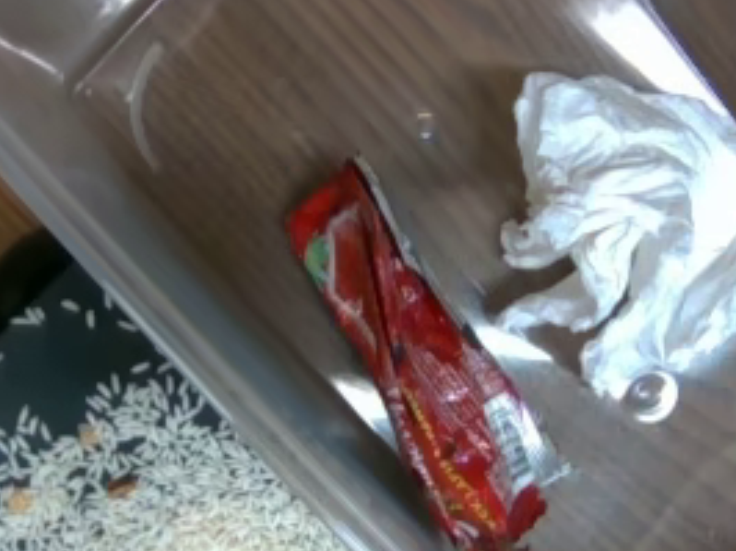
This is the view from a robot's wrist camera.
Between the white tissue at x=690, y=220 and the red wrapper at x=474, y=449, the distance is 9.5 cm.
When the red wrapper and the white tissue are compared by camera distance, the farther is the red wrapper.
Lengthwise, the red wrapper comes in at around 13.1 cm.
